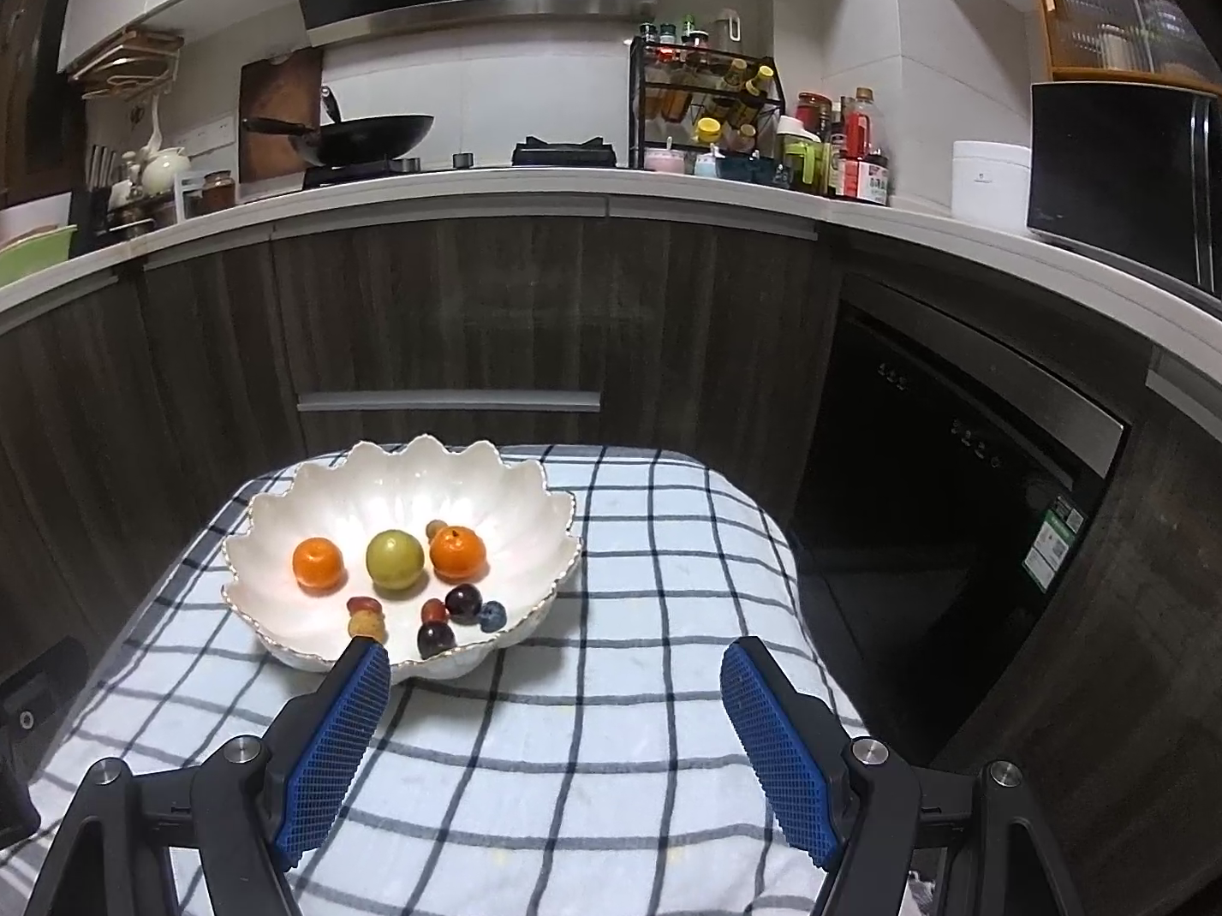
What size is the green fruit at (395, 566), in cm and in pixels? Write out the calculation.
Actual span ≈ 4.7 cm
Endpoints: (395, 529), (395, 590)
Apparent span = 590 − 529 = 61 px
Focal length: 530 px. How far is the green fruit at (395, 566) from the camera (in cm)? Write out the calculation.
Depth = focal length × actual span ÷ apparent span = 530 × 4.7 ÷ 61 = 40.8 cm
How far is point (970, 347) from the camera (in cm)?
42.7
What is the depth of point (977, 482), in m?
0.43
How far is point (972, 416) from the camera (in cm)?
43.7
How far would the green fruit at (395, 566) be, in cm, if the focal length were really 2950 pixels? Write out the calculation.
Depth = focal length × actual span ÷ apparent span = 2950 × 4.7 ÷ 61 = 227.3 cm
